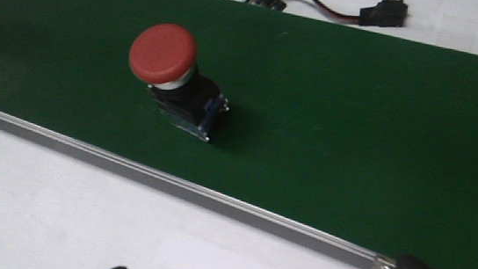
[INFO] width of the red button: 3.7 centimeters
